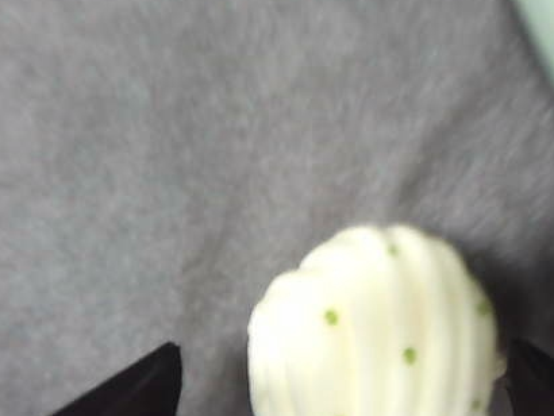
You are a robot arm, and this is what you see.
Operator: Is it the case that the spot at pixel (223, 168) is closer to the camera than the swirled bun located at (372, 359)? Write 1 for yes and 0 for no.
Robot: 0
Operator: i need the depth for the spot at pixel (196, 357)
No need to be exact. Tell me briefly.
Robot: 0.14 m or so.
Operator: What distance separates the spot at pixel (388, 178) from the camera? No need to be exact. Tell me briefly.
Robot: Maybe 0.15 m.
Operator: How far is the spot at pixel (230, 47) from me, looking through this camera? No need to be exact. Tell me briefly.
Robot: Roughly 0.15 m.
